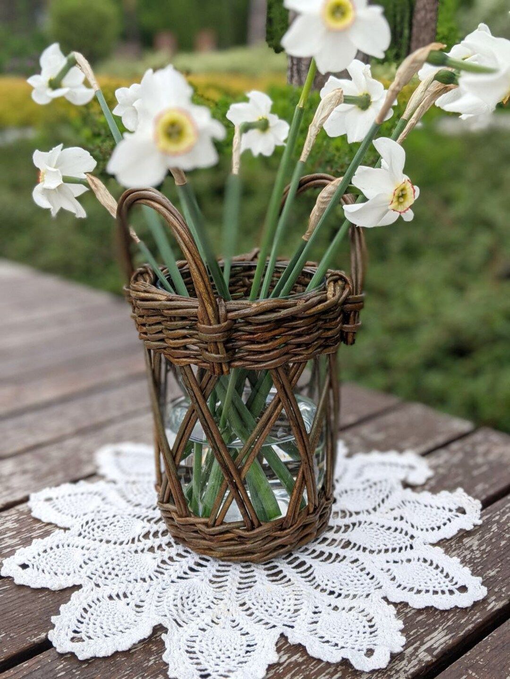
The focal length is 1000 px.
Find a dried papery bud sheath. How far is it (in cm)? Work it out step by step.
Location: (405, 76)
Opposite edges: (375, 121), (429, 43)
Size in pixels = √((429 − 375)² + (121 − 43)²) = 95 px
Actual size ≈ 5.1 cm
Depth = focal length × actual size ÷ size in pixels = 1000 × 5.1 ÷ 95 = 53.7 cm
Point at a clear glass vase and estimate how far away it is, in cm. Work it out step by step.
Location: (267, 461)
Opposite edges: (178, 474), (322, 433)
Size in pixels = √((322 − 178)² + (474 − 433)²) = 150 px
Actual size ≈ 9.7 cm
Depth = focal length × actual size ÷ size in pixels = 1000 × 9.7 ÷ 150 = 64.7 cm
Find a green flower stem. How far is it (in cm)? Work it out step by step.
Location: (280, 181)
Opposite edges: (251, 299), (313, 59)
Size in pixels = √((313 − 251)² + (299 − 59)²) = 248 px
Actual size ≈ 14.1 cm
Depth = focal length × actual size ÷ size in pixels = 1000 × 14.1 ÷ 248 = 56.9 cm
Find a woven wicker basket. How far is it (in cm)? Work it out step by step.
Location: (245, 346)
Opposite edges: (161, 194), (259, 561)
Size in pixels = √((259 − 161)² + (561 − 194)²) = 380 px
Actual size ≈ 23.0 cm
Depth = focal length × actual size ÷ size in pixels = 1000 × 23.0 ÷ 380 = 60.5 cm
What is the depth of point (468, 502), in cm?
72.7
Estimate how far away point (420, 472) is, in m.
0.782
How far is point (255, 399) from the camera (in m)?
0.629
